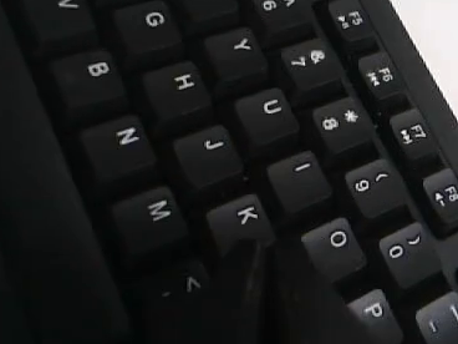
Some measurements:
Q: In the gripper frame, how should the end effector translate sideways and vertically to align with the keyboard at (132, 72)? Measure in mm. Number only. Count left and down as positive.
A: [33, -37]
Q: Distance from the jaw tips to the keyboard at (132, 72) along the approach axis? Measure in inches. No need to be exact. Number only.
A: 2
